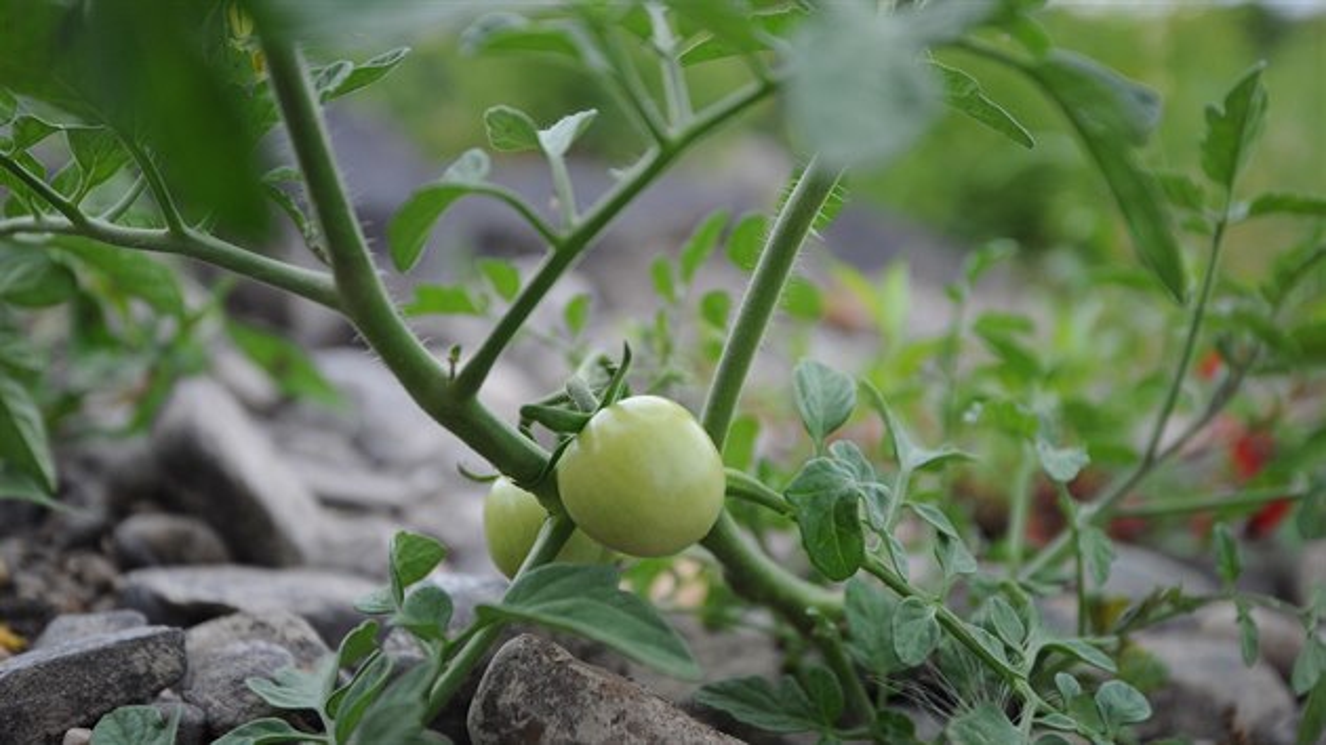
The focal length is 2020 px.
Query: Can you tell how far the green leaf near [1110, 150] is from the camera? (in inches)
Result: About 14.0 in.
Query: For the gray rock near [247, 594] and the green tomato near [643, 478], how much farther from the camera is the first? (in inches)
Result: About 6.3 in.
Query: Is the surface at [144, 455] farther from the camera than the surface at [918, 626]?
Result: Yes.
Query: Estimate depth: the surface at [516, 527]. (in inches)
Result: About 17.2 in.
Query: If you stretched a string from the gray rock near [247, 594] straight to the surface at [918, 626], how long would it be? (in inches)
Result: About 8.4 in.
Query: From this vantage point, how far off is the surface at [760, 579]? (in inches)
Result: About 18.8 in.
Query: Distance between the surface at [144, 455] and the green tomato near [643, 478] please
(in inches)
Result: About 13.1 in.
